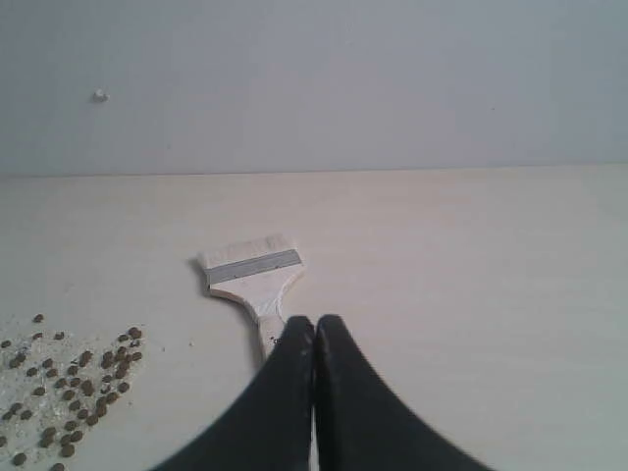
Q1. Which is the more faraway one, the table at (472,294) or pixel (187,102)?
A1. pixel (187,102)

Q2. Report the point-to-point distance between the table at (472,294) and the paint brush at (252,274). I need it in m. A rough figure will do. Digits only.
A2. 0.21

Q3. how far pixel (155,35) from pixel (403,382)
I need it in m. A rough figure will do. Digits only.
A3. 0.53

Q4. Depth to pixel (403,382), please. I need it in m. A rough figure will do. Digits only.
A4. 0.35

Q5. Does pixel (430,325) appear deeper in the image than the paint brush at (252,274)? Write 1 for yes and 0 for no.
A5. 0

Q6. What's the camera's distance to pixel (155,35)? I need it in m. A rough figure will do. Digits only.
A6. 0.64

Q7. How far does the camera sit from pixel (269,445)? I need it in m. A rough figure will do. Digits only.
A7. 0.07

